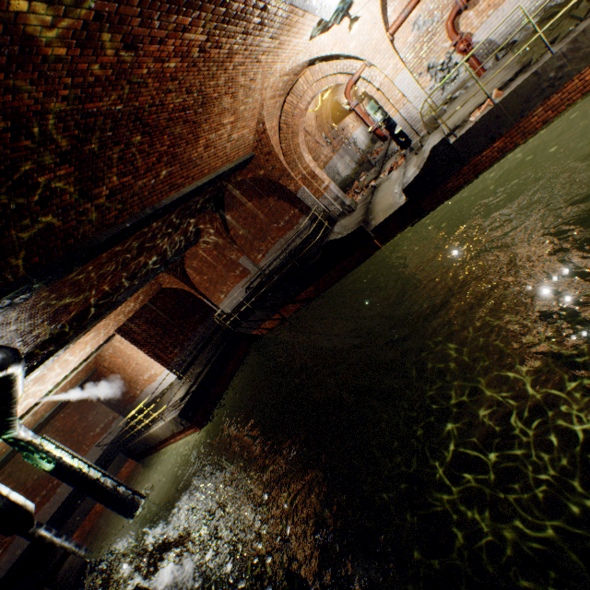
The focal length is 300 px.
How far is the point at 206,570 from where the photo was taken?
11984mm

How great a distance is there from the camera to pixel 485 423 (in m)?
7.77

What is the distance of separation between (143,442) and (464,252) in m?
17.6

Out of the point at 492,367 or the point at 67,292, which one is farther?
the point at 492,367

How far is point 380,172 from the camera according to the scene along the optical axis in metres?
15.0

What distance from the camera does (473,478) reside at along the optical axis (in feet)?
23.3

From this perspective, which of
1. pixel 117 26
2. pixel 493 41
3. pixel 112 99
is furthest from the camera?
pixel 493 41

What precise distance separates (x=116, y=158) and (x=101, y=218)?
120 centimetres

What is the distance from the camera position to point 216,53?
16.4 ft

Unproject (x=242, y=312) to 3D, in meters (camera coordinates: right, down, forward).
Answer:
(-2.96, 1.02, 16.78)

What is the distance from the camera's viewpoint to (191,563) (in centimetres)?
1319

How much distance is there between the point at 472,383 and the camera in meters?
8.77

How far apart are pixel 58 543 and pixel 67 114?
1772 cm

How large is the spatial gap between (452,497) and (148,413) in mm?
16786

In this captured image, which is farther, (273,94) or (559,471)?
(273,94)

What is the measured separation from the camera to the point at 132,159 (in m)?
5.25

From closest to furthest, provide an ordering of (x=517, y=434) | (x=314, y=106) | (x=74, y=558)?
(x=517, y=434)
(x=74, y=558)
(x=314, y=106)

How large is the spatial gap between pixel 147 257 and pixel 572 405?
12.7 metres

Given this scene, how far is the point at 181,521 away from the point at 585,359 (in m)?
15.1

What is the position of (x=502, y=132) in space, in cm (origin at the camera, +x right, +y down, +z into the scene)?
(528, -413, 750)

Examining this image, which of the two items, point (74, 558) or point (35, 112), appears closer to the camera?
point (35, 112)

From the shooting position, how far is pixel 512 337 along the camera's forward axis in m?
8.54

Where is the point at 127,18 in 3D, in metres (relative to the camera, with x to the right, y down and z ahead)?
(-1.75, -2.88, 3.08)
